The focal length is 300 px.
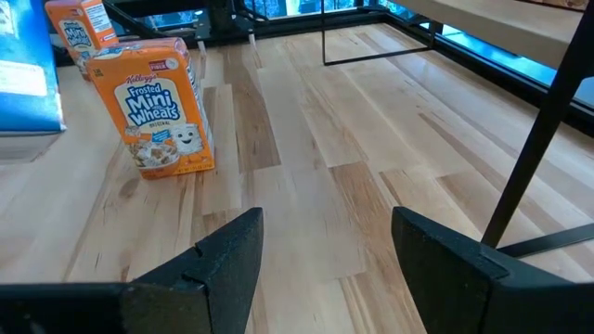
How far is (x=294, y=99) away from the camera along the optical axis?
0.43m

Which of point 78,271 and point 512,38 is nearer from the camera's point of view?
point 512,38

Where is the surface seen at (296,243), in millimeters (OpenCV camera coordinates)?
(-5, 60, 235)

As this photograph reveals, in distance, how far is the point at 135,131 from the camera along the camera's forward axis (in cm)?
27.3

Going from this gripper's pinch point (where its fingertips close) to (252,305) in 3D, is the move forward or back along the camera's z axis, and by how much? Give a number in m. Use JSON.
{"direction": "forward", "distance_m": 0.090}

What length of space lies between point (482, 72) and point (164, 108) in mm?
443

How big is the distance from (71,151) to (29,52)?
0.28 meters

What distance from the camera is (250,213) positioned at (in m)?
0.10

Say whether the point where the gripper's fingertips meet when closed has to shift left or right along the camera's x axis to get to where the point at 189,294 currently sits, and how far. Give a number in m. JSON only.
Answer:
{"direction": "left", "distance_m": 0.031}

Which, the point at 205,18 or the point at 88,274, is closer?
the point at 88,274

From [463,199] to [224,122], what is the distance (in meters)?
0.29

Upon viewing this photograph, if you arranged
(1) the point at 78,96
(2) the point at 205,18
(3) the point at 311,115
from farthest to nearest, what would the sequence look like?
(2) the point at 205,18
(1) the point at 78,96
(3) the point at 311,115

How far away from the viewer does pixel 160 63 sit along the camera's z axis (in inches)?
9.57

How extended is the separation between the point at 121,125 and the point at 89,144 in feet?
0.47

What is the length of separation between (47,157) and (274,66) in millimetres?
350

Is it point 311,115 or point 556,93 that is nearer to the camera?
point 556,93

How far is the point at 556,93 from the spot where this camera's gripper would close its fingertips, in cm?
11.7

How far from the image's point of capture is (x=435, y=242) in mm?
76

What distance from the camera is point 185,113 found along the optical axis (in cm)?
27.4

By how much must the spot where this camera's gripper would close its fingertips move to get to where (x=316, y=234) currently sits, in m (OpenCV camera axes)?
(0.000, 0.035, 0.132)

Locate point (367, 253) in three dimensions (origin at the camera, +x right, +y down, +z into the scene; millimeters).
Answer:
(47, 64, 224)

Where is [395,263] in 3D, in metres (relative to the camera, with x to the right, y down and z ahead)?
(0.067, 0.069, 0.217)

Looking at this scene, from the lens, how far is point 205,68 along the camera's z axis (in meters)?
0.54

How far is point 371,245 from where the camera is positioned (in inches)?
9.05

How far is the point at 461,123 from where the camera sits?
0.35 m

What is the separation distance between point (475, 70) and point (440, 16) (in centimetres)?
31.4

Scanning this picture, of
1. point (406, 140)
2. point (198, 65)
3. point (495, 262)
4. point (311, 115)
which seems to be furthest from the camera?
point (198, 65)
